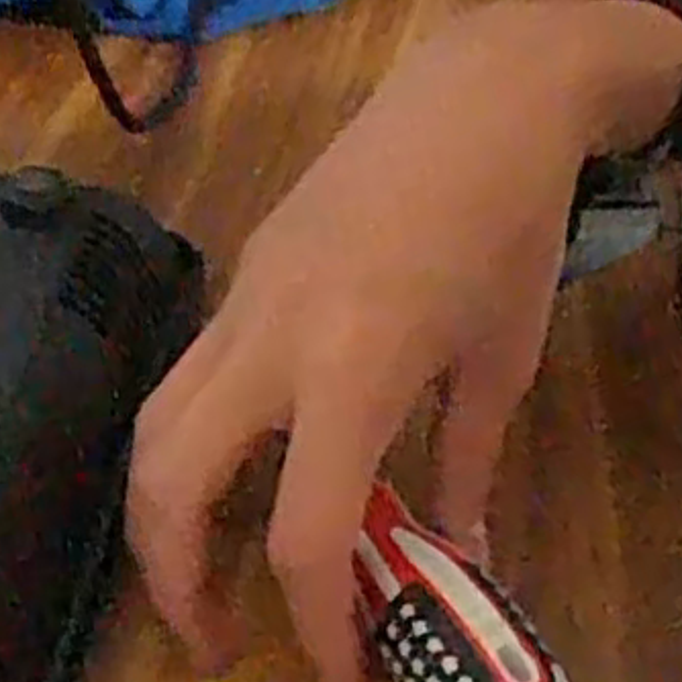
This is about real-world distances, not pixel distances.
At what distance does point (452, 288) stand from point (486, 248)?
15 mm

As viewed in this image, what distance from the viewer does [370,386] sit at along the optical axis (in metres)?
0.326

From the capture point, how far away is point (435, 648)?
0.315 metres

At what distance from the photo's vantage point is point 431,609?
32.0 cm

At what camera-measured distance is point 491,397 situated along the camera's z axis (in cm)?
34.6

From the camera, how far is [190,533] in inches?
12.60

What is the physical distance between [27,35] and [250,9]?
107 mm

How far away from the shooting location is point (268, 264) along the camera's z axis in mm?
326

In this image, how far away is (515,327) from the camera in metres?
0.340

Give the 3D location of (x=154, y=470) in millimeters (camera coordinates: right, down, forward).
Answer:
(-47, 33, 319)

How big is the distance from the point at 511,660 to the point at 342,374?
0.080 meters

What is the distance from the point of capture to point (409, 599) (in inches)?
12.75

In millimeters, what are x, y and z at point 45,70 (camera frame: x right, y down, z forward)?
(-135, -123, 566)

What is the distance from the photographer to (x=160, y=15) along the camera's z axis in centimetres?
57.3

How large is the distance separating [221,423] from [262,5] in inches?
13.23

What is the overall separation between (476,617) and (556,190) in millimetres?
113

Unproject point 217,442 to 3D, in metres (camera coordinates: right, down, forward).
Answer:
(-0.031, 0.025, 0.317)
